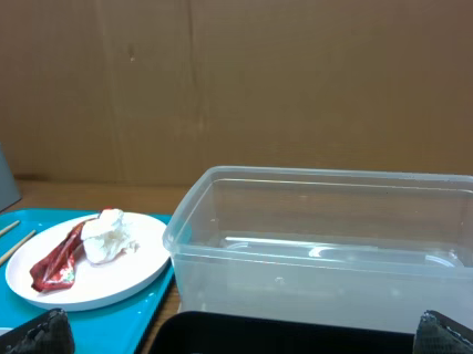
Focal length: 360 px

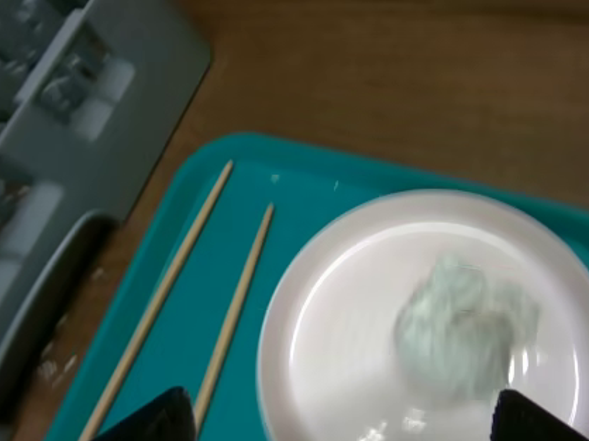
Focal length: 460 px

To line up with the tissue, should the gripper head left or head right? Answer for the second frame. Right.
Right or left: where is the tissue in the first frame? Left.
